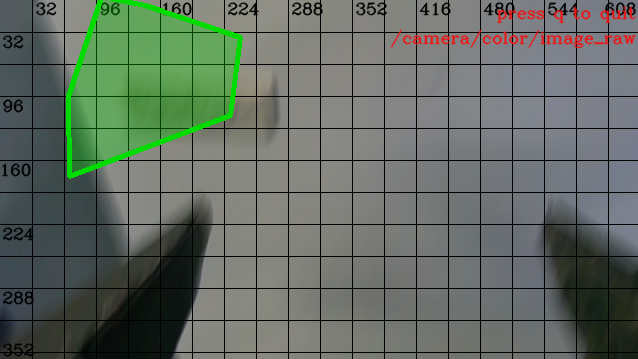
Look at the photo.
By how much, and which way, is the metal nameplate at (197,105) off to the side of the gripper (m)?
Probably 0.080 meters to the left.
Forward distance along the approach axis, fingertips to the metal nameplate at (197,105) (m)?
It's 0.117 meters.
